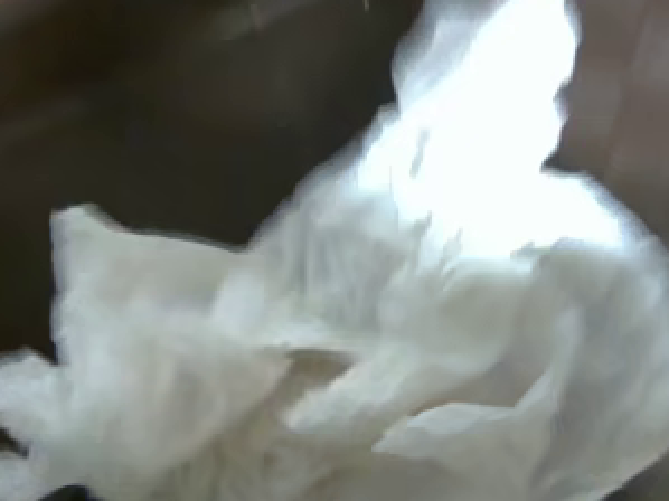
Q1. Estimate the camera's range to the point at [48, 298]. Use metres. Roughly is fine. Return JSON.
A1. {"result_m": 0.12}

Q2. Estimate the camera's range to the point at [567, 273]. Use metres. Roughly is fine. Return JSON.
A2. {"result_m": 0.09}

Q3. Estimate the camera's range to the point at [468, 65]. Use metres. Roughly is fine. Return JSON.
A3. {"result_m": 0.09}

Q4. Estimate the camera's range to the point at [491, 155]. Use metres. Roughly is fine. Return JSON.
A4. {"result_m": 0.09}

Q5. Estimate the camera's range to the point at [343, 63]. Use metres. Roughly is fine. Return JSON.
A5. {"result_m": 0.13}

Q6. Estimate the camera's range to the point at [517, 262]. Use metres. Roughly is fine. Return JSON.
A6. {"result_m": 0.09}

